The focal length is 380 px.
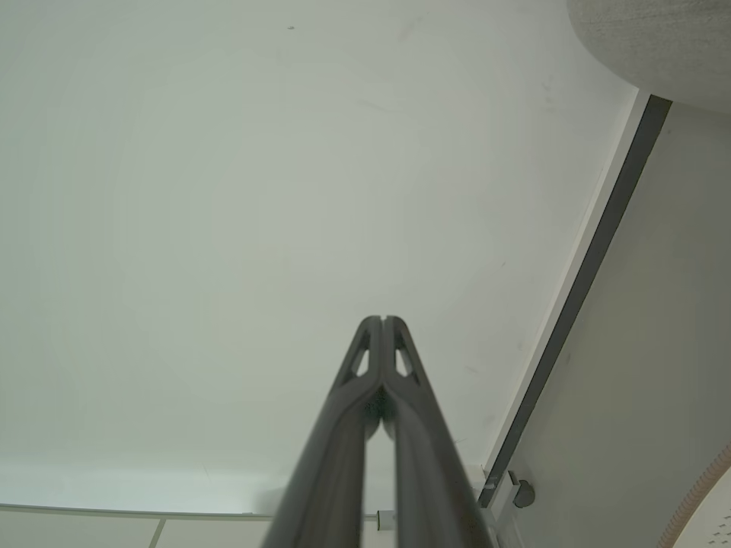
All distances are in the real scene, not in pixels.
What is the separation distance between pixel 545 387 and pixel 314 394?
55.8cm

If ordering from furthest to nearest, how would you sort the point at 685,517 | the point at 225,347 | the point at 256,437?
the point at 256,437 > the point at 225,347 > the point at 685,517

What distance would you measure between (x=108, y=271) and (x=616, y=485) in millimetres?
1008

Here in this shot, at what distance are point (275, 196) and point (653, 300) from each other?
2.139 ft

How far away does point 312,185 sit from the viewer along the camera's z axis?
633 millimetres

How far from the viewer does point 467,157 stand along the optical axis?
61.2 cm

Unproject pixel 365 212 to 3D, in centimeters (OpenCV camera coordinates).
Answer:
(-0.1, -10.5, 65.7)

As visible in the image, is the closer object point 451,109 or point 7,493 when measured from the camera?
point 451,109

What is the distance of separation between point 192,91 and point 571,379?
88.0 centimetres

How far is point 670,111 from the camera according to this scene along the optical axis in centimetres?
57.2

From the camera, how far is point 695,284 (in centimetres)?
50.4

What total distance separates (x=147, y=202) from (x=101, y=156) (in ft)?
0.290

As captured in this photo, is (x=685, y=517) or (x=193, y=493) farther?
(x=193, y=493)

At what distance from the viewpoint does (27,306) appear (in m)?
0.725

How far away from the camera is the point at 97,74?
55.1cm

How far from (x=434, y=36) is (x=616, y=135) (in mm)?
337

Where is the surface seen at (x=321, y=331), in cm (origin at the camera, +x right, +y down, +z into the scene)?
(-9.2, 12.1, 77.7)

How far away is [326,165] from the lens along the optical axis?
61.9cm

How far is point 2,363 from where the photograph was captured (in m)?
0.791

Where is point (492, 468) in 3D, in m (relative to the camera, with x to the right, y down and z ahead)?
(0.357, 0.550, 0.984)

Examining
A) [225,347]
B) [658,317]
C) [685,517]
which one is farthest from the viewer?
[225,347]

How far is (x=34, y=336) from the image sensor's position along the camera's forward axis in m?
0.760

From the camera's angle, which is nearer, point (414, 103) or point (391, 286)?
point (414, 103)
